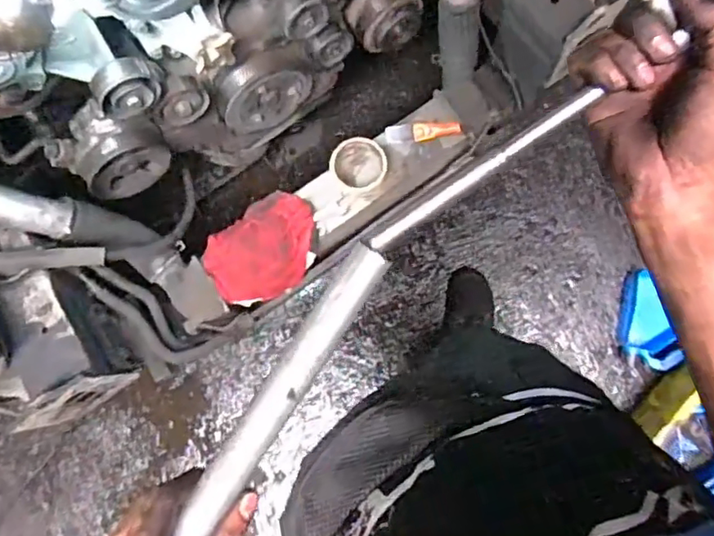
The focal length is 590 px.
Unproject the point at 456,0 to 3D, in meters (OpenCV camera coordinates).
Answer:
(0.155, -0.417, 0.855)

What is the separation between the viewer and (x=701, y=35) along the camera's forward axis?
30.2cm

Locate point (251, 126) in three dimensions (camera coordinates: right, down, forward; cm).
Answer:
(-17.0, -23.5, 94.4)

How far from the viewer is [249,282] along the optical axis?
94.7cm

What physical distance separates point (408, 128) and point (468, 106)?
0.110 metres

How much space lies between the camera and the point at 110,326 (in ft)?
3.182

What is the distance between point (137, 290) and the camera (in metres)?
1.023

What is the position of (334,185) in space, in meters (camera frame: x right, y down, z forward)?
(-0.036, -0.142, 0.970)

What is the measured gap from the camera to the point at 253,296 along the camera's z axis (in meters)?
0.950

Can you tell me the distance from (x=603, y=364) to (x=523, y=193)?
447 mm

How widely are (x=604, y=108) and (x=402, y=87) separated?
4.031 ft

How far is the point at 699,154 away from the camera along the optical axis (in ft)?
0.985

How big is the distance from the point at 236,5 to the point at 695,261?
683 mm

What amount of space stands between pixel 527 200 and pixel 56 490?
4.232ft

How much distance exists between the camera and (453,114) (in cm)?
96.4

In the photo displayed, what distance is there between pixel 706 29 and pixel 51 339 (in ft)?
2.907

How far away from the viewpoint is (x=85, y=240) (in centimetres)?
92.3

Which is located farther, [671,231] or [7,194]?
[7,194]

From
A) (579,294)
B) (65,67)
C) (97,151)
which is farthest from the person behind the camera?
(579,294)

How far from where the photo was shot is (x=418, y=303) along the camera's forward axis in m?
1.434

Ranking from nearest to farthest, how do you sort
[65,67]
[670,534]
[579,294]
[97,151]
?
[670,534] < [65,67] < [97,151] < [579,294]

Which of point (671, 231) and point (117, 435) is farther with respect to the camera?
point (117, 435)

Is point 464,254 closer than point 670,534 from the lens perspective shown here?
No
